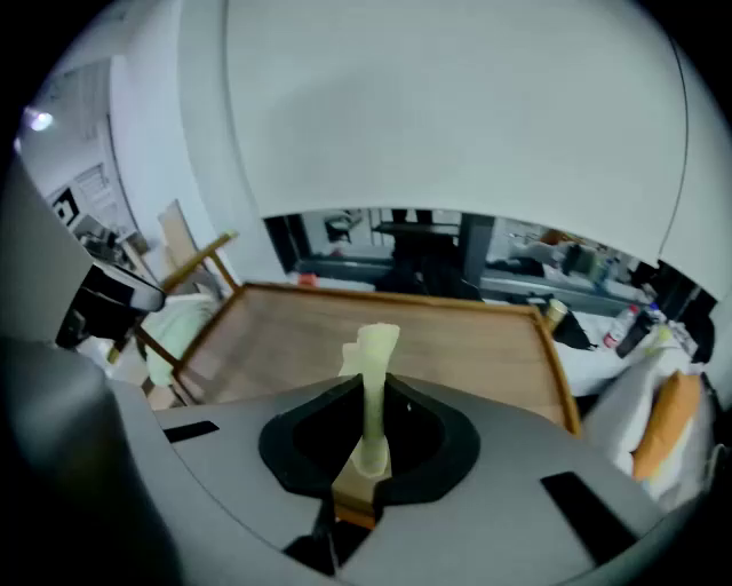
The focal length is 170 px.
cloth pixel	(372, 377)
